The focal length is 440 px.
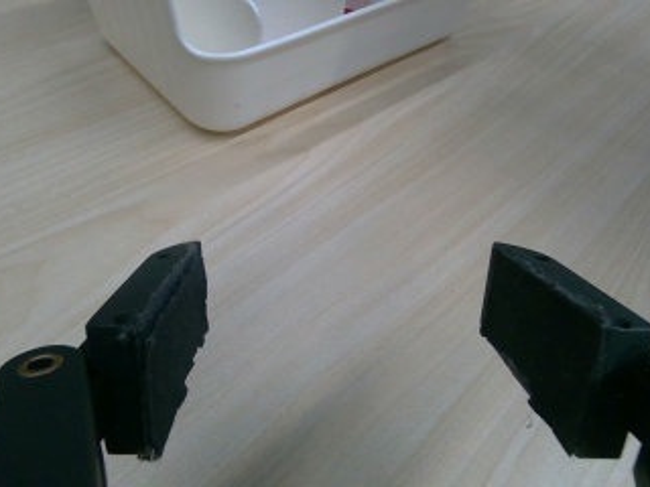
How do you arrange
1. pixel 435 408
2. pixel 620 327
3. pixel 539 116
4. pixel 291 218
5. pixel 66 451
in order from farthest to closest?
pixel 539 116
pixel 291 218
pixel 435 408
pixel 620 327
pixel 66 451

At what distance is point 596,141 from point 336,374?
220 mm

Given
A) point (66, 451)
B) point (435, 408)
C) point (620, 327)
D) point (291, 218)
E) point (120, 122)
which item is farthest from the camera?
point (120, 122)

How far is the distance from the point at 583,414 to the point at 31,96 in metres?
0.275

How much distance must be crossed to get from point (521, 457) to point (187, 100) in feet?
0.670

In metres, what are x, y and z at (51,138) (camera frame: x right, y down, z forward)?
(-0.136, -0.052, 0.213)

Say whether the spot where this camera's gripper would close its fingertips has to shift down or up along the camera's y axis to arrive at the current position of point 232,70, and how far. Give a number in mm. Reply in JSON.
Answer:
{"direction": "up", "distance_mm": 84}

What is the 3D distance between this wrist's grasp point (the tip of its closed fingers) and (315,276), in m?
0.074

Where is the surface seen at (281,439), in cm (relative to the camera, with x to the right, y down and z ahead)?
(-1.5, 6.6, 14.8)

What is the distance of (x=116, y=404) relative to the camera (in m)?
0.068

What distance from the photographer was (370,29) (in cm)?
23.8

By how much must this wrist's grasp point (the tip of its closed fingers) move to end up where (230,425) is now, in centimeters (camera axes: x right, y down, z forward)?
(-3.7, 5.4, 3.4)

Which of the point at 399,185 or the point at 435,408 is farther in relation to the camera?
the point at 399,185

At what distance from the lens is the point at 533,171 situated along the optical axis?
0.807 feet

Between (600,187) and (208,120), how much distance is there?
211 mm

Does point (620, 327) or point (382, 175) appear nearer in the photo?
point (620, 327)

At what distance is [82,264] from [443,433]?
15.3cm

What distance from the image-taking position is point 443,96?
27.6 centimetres

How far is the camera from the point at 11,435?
51 mm

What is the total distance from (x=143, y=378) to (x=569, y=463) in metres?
0.155

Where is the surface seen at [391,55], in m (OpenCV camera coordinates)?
(0.041, -0.117, 0.275)

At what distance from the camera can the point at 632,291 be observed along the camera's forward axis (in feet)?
0.674

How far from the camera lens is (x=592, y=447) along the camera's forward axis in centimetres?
7.5

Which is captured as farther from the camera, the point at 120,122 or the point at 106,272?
the point at 120,122

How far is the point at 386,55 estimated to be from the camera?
0.888 feet

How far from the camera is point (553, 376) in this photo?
0.266 feet

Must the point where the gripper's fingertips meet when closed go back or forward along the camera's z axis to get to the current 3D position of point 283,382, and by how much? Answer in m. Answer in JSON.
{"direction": "forward", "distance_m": 0.045}
